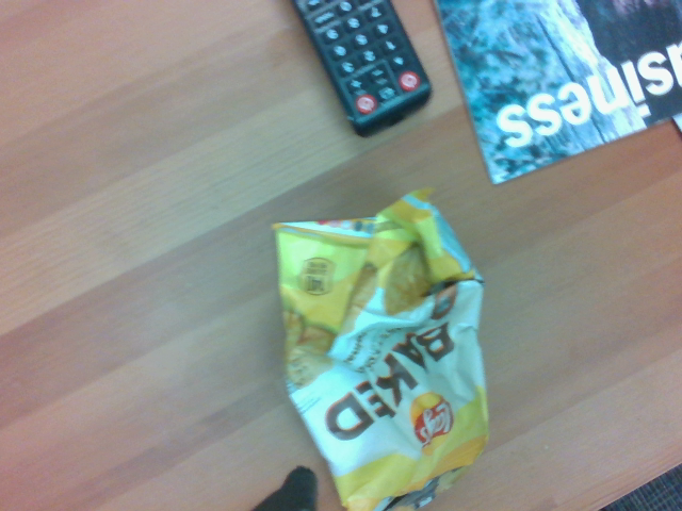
[request] how far is it the spot at [290, 133] to the spot at [301, 220]
(A) 4.7 cm
(B) 10.0 cm
[reply] A
[request] What's the depth of the spot at [77, 254] in this frame?
(A) 69.5 cm
(B) 33.3 cm
(C) 144.9 cm
[reply] B
[request] dist the spot at [129, 159] to the spot at [77, 254]?
(A) 5.6 cm
(B) 2.2 cm
(C) 3.5 cm
[reply] A
[request] Estimate the camera's range to the spot at [290, 133].
(A) 66.4 cm
(B) 34.4 cm
[reply] B
[request] What depth does the camera see the spot at [38, 447] at?
(A) 20.1 cm
(B) 32.7 cm
(C) 12.4 cm
[reply] B
[request] distance the spot at [38, 447] and the spot at [415, 85]
(A) 17.2 cm
(B) 26.2 cm
(C) 11.3 cm
[reply] B
[request] So how far away from us is the spot at [415, 85] in this picture?
(A) 32.4 cm
(B) 15.9 cm
[reply] A
